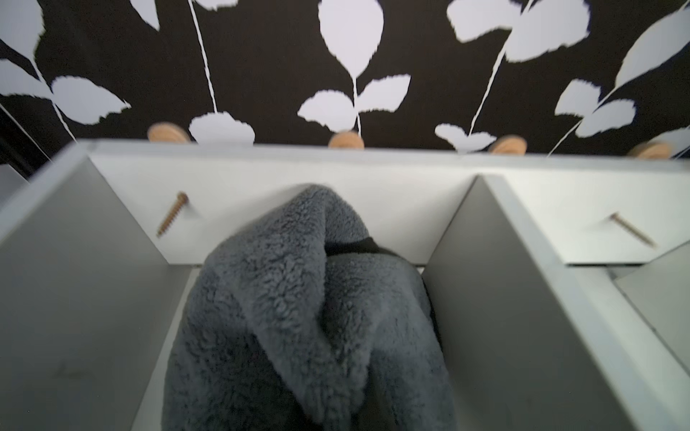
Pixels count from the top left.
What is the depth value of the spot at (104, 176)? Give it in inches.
4.5 in
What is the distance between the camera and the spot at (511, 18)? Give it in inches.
11.8 in
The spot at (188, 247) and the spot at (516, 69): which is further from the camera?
the spot at (516, 69)
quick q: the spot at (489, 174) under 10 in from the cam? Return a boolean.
true
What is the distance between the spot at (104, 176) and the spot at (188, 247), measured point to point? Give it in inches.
2.1 in
